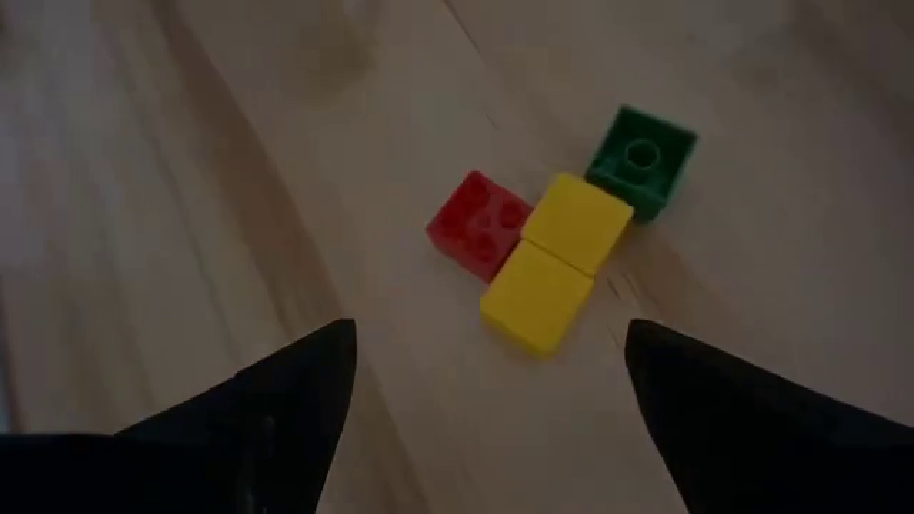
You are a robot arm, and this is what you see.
Q: Which horizontal direction does the red block at pixel (479, 222) take toward the green block at pixel (643, 157) in this image, right or left? Answer in JSON.
A: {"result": "right"}
Q: Is the yellow block at pixel (556, 266) to the right of the fingers? Answer in JSON.
A: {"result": true}
